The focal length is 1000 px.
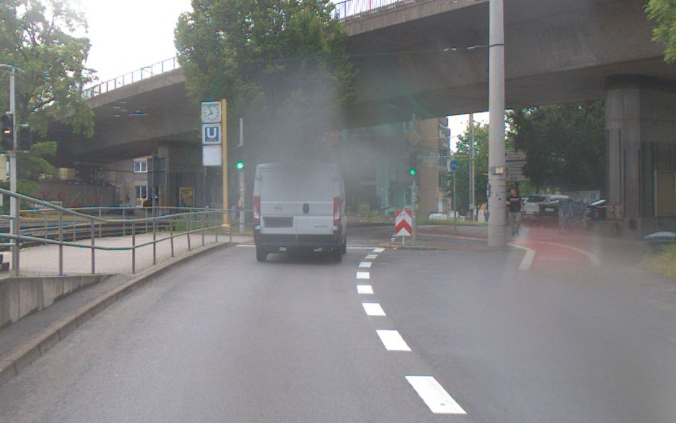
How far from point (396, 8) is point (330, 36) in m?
4.45

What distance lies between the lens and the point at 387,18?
4564 cm

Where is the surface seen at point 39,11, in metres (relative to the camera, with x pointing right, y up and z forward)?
(-20.34, 12.98, 66.82)

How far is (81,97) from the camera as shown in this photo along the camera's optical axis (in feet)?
226

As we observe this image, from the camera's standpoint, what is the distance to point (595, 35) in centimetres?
4135

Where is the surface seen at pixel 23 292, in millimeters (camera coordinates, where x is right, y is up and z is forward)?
(-3387, -835, 10587)

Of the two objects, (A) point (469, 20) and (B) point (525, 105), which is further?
(B) point (525, 105)

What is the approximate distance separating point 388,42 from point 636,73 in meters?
12.0

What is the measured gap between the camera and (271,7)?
40549 mm

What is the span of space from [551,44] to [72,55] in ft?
107

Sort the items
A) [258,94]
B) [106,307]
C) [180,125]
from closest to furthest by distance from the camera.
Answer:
[106,307], [258,94], [180,125]

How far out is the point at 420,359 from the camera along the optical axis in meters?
9.86

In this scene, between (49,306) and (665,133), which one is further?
(665,133)

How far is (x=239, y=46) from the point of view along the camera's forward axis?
130ft

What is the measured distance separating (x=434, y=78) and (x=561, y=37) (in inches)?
332

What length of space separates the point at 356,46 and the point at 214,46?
40.4ft

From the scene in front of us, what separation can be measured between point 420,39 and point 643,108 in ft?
35.3

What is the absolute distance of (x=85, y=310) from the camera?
11826 millimetres

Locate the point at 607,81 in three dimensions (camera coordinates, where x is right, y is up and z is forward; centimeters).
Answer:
(1159, 536, 4454)

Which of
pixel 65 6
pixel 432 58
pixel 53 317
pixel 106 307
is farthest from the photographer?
pixel 65 6

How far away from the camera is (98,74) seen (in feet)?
221

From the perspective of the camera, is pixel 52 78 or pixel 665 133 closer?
pixel 665 133

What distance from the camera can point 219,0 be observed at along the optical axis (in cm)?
4011
